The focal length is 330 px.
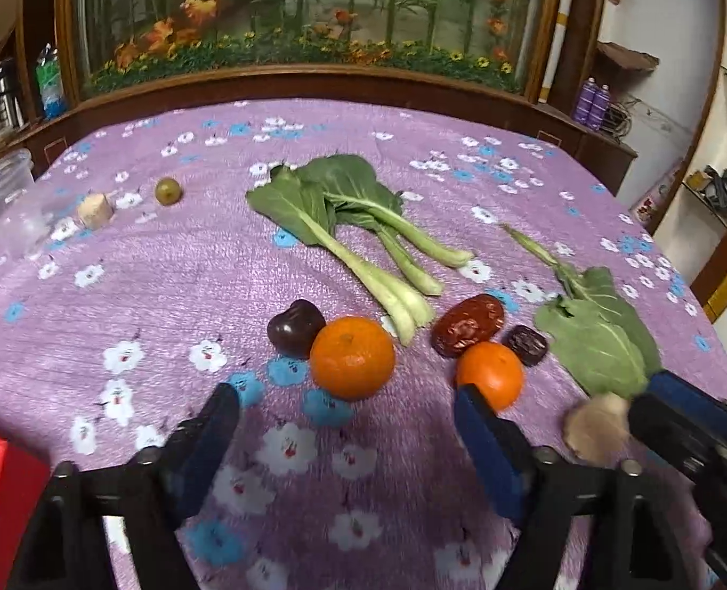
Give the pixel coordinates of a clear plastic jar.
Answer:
(8, 195)

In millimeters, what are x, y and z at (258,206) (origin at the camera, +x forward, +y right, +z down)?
(229, -78, -67)

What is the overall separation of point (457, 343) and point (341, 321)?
0.194 ft

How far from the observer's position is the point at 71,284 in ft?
0.547

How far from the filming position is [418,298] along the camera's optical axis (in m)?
0.176

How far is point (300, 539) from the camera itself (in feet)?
0.326

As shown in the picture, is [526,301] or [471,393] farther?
[526,301]

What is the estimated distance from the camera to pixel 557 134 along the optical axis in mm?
1050

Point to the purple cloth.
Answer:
(161,285)

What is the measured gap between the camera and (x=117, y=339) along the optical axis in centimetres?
14.6

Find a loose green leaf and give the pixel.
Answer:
[598,328]

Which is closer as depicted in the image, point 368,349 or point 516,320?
point 368,349

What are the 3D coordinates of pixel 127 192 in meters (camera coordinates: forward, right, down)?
(0.249, -0.231, -0.103)

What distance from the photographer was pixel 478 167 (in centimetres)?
35.3

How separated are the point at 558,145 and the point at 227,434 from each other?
146.6 cm

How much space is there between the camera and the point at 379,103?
997mm

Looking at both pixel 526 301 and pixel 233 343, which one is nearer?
pixel 233 343

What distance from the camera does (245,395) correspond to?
0.454 feet

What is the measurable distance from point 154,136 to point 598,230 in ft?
1.882

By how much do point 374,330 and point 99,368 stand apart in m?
0.150
